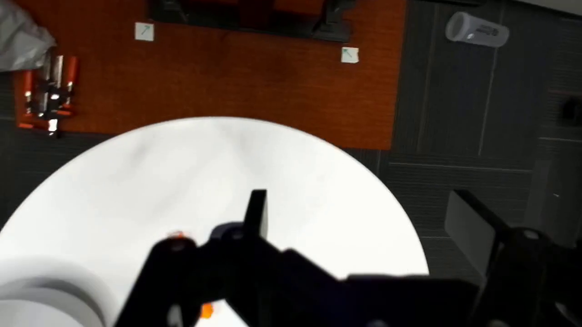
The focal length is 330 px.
(1) the spot at 447,185 vs the spot at 43,49, which is further away
Solution: the spot at 447,185
(2) From the camera, how far is the spot at 443,147? No need to be exact.
Solution: 4 feet
(3) 6.4 feet — is the spot at 479,93 closer than that to the camera?
Solution: yes
(4) how far is it the spot at 447,185 to the spot at 504,136
No need to be exact.
Solution: 1 foot
(5) Let me know the depth of the spot at 515,40. No need to be exact.
Solution: 4 feet
(6) What depth would a depth sensor at the camera report for the spot at 541,45? No need to be exact.
Solution: 4 feet
(7) depth from camera for the spot at 504,136
No need to be exact.
Solution: 5 feet
